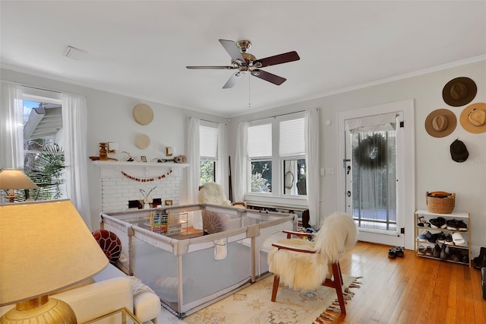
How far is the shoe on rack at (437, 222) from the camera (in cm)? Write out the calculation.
Endpoints: (428, 221), (446, 221)
Actual span ≈ 24.0 cm
Span in pixels = 446 - 428 = 18 px
Focal length ≈ 250 px
Depth = focal length * actual span / span in pixels = 250 * 24.0 / 18 = 333.3 cm
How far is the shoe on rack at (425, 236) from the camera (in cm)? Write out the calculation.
Endpoints: (417, 236), (431, 236)
Actual span ≈ 19.9 cm
Span in pixels = 431 - 417 = 14 px
Depth = focal length * actual span / span in pixels = 250 * 19.9 / 14 = 355.4 cm
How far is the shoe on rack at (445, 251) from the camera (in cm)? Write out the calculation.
Endpoints: (445, 244), (443, 260)
Actual span ≈ 21.6 cm
Span in pixels = sqrt((445 - 443)^2 + (260 - 244)^2) = 16 px
Depth = focal length * actual span / span in pixels = 250 * 21.6 / 16 = 337.5 cm
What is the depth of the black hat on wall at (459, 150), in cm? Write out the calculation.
Endpoints: (458, 139), (458, 162)
Actual span ≈ 32.5 cm
Span in pixels = 162 - 139 = 23 px
Depth = focal length * actual span / span in pixels = 250 * 32.5 / 23 = 353.3 cm
